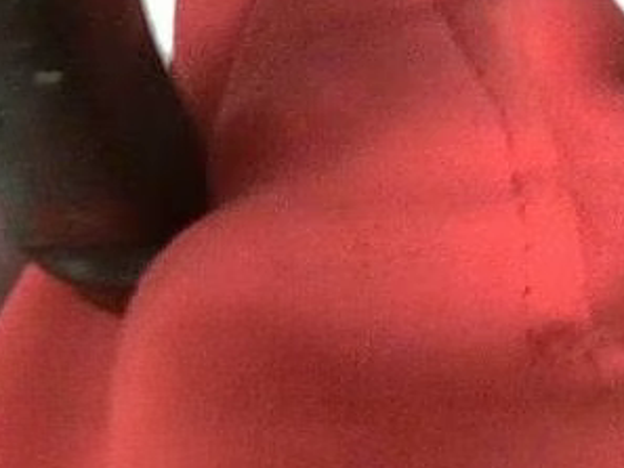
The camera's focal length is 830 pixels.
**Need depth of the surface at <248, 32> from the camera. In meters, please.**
0.091

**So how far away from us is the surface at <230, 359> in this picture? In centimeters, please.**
6.3

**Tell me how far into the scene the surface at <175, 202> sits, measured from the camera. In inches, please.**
2.8

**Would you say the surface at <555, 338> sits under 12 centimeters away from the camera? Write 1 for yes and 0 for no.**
1

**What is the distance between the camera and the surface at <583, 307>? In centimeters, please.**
6.2

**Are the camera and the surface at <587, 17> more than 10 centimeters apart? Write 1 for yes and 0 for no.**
0

